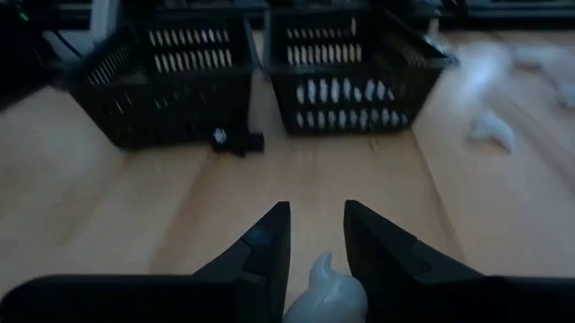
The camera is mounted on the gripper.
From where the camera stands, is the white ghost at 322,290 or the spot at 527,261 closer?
the white ghost at 322,290
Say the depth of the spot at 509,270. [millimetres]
130 mm
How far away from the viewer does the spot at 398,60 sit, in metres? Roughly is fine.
0.24 m
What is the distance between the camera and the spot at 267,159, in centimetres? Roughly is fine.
20 cm
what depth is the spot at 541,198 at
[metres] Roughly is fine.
0.16 m
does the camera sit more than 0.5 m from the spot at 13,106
no
